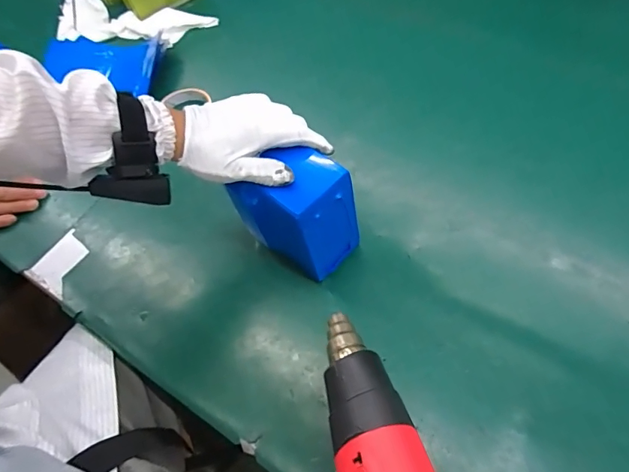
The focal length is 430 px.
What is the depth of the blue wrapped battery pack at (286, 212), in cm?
47.1
